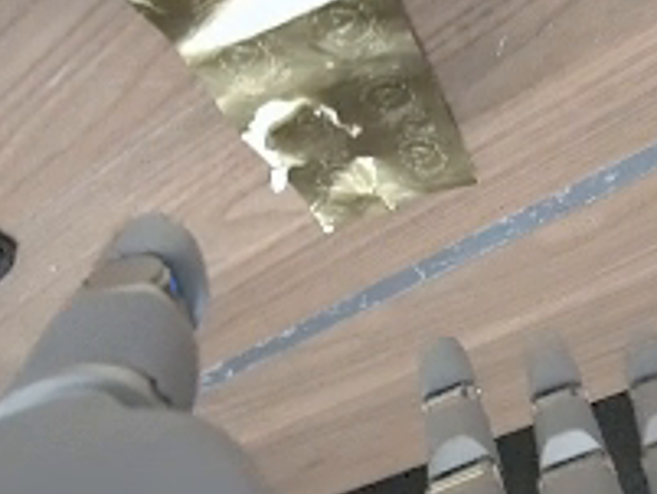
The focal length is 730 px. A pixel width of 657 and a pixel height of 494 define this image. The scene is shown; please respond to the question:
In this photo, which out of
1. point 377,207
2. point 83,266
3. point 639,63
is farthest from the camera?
point 83,266

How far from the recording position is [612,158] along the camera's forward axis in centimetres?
33.7

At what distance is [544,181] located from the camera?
34.9 centimetres

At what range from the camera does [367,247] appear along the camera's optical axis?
1.264ft

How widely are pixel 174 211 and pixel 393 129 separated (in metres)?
0.11

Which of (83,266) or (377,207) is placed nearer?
(377,207)

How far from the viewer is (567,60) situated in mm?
291

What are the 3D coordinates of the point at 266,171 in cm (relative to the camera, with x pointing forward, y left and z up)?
(33.9, 2.4, 2.9)

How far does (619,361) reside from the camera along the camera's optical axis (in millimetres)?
518

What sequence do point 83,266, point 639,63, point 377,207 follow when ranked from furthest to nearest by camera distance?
point 83,266
point 377,207
point 639,63

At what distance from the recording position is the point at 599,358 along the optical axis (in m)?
0.51

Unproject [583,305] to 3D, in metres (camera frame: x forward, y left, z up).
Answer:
(0.445, -0.165, -0.034)

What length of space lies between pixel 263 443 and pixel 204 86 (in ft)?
1.16

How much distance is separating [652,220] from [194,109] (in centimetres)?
23.9

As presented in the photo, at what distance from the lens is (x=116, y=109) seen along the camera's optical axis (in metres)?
0.31

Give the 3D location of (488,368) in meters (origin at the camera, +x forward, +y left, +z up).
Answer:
(0.510, -0.118, -0.081)

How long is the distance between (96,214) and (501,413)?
1.172ft

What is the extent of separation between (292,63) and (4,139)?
4.61 inches

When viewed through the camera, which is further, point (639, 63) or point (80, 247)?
point (80, 247)

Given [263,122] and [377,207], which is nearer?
[263,122]

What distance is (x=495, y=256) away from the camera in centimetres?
39.8

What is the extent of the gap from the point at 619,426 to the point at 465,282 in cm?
25.7

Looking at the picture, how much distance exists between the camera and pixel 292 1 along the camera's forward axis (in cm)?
26.1
